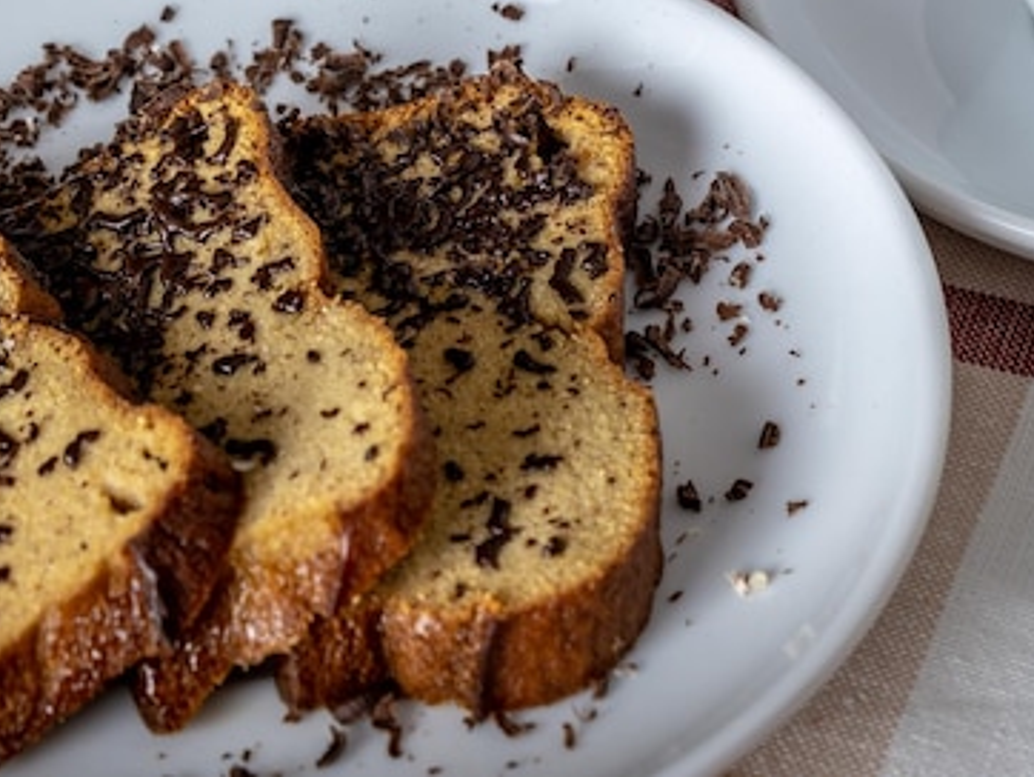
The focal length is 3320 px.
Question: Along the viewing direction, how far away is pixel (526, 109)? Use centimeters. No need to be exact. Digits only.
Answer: 53

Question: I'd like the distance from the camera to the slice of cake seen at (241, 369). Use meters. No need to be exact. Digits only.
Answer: 0.49

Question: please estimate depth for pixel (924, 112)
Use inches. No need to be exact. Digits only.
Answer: 22

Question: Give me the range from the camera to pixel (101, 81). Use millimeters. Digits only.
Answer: 554

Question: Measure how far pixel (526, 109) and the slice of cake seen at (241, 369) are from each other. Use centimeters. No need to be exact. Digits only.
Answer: 7

